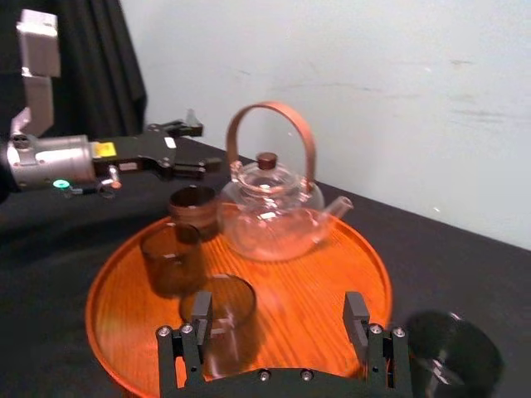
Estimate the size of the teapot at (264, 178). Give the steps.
Actual span ≈ 19.2 cm
Edges: (232, 119), (305, 252)
Span in pixels = √((305 − 232)² + (252 − 119)²) = 152 px
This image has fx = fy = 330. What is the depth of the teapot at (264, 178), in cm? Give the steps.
Depth = focal length × actual span ÷ span in pixels = 330 × 19.2 ÷ 152 = 41.7 cm
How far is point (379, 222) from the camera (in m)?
0.494
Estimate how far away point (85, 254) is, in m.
0.450
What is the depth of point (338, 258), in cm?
41.5
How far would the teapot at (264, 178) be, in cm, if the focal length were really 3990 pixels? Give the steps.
Depth = focal length × actual span ÷ span in pixels = 3990 × 19.2 ÷ 152 = 504.0 cm
